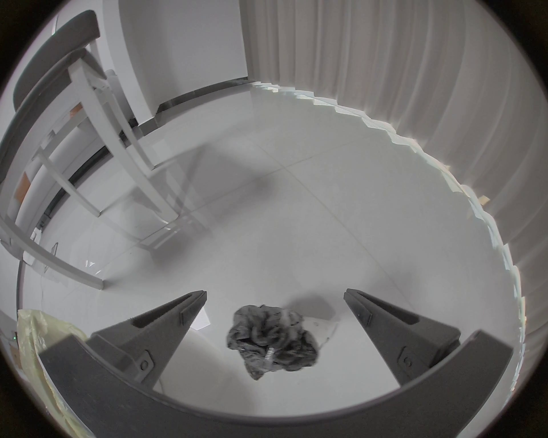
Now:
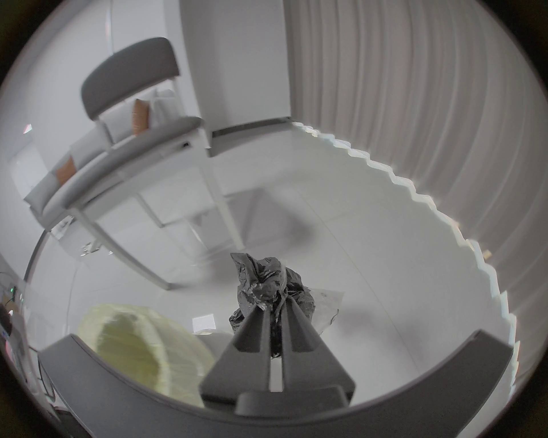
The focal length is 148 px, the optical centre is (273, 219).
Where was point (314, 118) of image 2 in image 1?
[273, 74]
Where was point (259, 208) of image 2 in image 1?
[202, 166]
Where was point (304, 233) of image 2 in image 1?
[261, 183]
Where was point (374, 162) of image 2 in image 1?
[343, 107]
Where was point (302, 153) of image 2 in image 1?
[259, 106]
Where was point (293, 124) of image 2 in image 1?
[252, 84]
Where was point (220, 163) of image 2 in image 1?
[165, 130]
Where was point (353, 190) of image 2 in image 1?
[322, 133]
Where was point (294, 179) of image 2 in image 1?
[248, 129]
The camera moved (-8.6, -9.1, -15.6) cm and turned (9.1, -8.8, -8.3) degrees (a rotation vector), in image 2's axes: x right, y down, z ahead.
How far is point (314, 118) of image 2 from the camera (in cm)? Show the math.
In image 1: (273, 74)
Lens distortion: too large to triangulate
Depth by eye ~ 139.3 cm
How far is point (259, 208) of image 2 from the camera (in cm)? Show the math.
In image 1: (202, 166)
Lens distortion: too large to triangulate
Depth by eye ~ 70.5 cm
